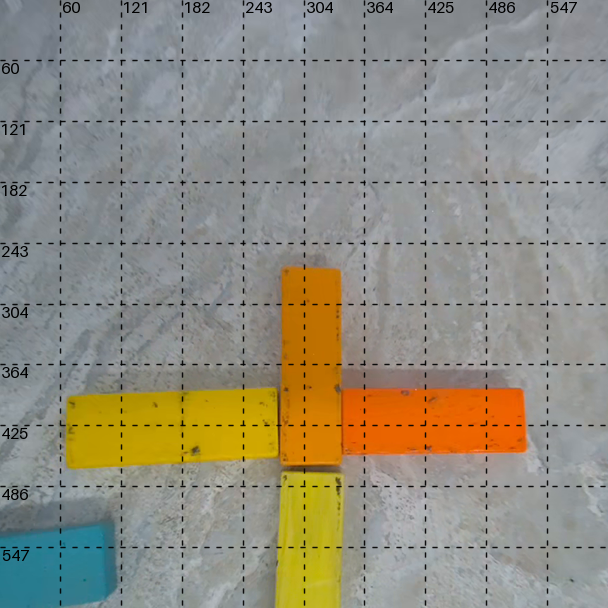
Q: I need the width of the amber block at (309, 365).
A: approx. 2.7cm
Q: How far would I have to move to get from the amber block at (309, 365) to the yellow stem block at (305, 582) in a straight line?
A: approx. 8.9cm
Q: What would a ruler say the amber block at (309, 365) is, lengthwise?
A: approx. 8.5cm
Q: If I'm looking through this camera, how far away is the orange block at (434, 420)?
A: approx. 22.1cm
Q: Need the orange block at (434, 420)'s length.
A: approx. 8.7cm
